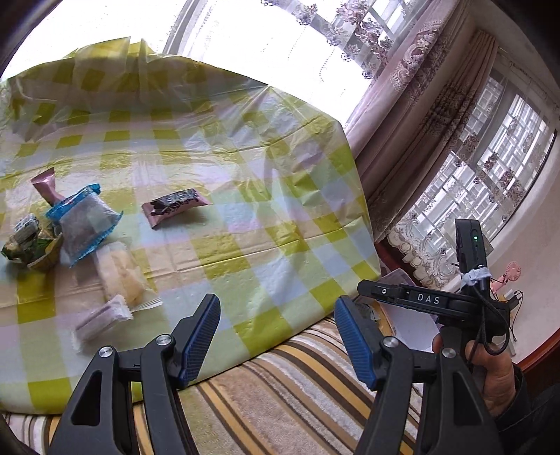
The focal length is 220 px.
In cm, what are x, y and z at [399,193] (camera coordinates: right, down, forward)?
(94.1, -37.3, 142.7)

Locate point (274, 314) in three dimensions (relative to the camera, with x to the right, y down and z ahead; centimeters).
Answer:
(-0.1, 7.8, 22.1)

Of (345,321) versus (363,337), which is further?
(345,321)

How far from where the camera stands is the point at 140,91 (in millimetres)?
357

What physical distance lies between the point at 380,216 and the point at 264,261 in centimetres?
159.6

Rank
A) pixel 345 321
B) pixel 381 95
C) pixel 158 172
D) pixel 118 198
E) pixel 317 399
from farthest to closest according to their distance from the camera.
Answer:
pixel 381 95
pixel 158 172
pixel 118 198
pixel 317 399
pixel 345 321

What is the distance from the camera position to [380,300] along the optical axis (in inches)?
7.79

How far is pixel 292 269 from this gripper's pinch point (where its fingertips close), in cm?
14.9

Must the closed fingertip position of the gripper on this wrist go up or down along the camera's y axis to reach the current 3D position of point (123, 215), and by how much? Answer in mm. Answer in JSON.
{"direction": "up", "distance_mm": 67}

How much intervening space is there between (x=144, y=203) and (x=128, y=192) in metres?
0.041

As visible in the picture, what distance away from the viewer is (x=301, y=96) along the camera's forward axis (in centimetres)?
82.7

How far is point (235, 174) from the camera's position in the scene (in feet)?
1.231

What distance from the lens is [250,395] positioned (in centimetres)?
13.1

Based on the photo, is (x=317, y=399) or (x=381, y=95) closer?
(x=317, y=399)

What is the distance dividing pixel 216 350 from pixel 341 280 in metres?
0.208

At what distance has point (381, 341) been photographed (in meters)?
0.072

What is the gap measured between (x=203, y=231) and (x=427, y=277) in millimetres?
1872

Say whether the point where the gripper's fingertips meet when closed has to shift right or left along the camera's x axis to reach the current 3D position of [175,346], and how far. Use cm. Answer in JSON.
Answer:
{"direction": "left", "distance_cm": 3.7}

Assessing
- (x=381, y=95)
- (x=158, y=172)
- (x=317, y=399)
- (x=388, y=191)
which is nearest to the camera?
(x=317, y=399)

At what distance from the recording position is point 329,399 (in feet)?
0.422

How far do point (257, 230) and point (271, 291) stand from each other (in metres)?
0.096

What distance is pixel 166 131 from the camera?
39.0 centimetres

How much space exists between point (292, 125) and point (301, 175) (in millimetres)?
140

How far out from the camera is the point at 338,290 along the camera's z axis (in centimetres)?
28.9

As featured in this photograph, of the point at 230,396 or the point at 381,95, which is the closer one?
the point at 230,396

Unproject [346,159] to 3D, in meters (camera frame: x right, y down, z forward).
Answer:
(0.146, -0.173, 0.411)

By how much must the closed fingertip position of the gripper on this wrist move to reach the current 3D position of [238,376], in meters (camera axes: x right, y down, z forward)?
(-0.031, 0.077, 0.022)
